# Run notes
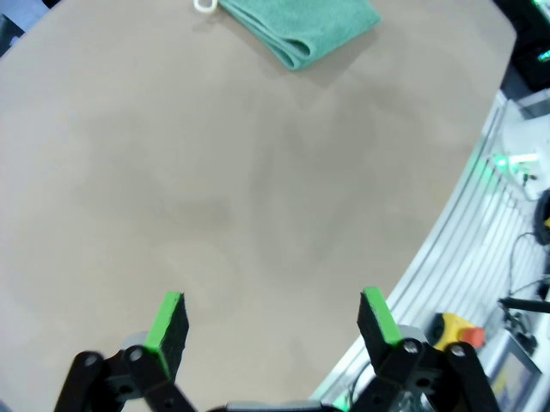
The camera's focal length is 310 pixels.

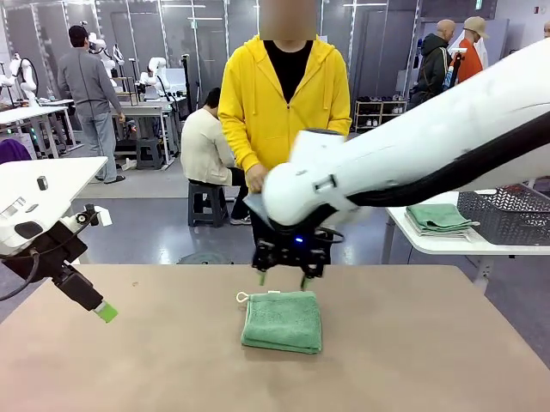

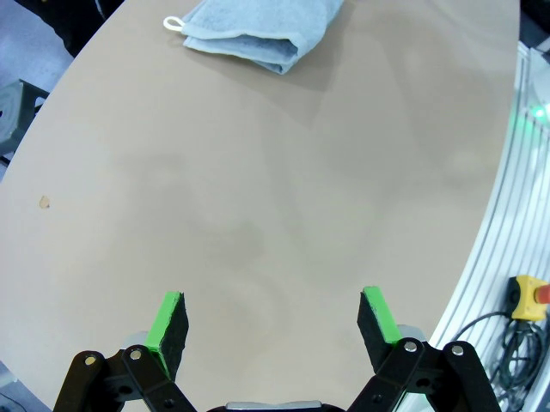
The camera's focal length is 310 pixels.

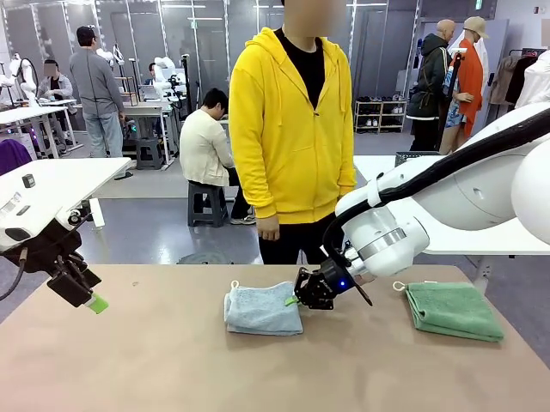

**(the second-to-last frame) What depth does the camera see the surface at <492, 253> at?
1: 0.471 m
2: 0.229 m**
1: 0.471 m

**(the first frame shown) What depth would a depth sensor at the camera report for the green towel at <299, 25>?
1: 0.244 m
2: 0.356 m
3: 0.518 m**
2: 0.356 m

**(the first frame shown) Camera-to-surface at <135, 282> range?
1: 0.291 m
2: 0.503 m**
1: 0.291 m

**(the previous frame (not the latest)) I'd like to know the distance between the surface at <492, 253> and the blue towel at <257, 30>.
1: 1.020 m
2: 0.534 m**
2: 0.534 m

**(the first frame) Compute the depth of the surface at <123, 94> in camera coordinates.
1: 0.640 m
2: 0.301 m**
2: 0.301 m

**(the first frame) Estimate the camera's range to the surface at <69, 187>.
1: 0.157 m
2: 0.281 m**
2: 0.281 m

